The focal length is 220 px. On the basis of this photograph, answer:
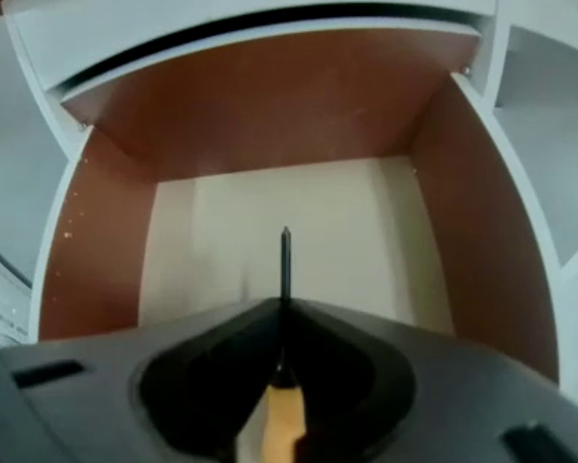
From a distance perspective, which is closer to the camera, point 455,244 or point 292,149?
point 455,244

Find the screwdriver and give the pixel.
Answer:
(282, 413)

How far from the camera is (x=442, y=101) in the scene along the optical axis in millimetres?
127

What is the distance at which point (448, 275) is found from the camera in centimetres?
16.4

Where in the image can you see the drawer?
(95, 242)

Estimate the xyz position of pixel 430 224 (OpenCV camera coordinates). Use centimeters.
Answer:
(12.7, -0.3, 18.4)

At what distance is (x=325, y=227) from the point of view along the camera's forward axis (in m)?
0.196

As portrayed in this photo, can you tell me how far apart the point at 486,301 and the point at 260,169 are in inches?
8.60

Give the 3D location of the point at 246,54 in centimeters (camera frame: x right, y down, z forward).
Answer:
(-2.4, -9.8, 10.0)

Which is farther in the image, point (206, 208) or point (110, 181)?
point (206, 208)

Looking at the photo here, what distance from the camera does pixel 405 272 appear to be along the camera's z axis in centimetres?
17.7

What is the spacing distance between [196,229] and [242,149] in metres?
0.089

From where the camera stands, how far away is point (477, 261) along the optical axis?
12.7 cm

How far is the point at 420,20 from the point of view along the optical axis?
0.258 feet

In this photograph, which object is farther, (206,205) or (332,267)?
(206,205)

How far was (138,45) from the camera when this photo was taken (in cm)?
8.1

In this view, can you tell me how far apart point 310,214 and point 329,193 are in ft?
0.089

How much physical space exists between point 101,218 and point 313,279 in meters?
0.181

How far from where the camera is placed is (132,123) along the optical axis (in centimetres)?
14.2
